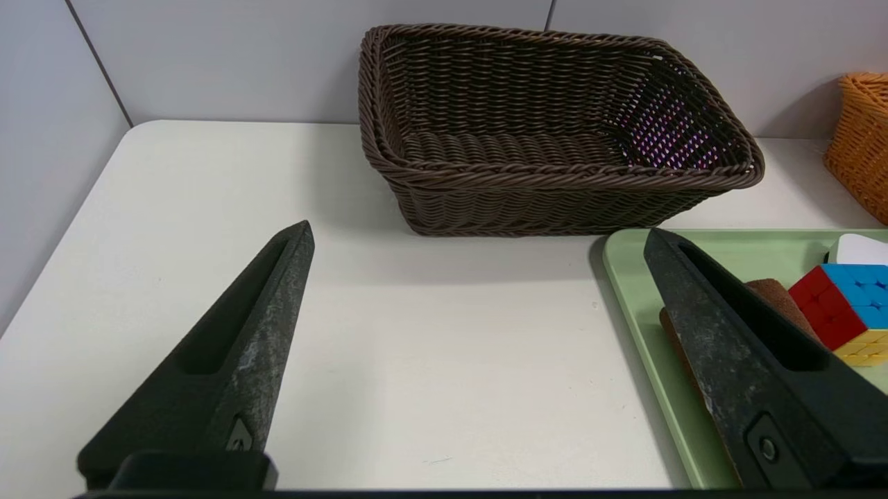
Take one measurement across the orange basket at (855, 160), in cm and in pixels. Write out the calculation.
Real span ≈ 13.2 cm
Opposite edges: (856, 73), (856, 199)
Span in pixels = 199 − 73 = 126 px
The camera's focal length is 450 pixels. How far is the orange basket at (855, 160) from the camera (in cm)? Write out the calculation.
Depth = focal length × real span ÷ span in pixels = 450 × 13.2 ÷ 126 = 47.1 cm
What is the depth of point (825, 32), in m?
0.44
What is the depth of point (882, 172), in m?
0.44
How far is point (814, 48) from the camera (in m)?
0.45
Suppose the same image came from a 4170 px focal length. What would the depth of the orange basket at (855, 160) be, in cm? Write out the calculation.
Depth = focal length × real span ÷ span in pixels = 4170 × 13.2 ÷ 126 = 436.9 cm
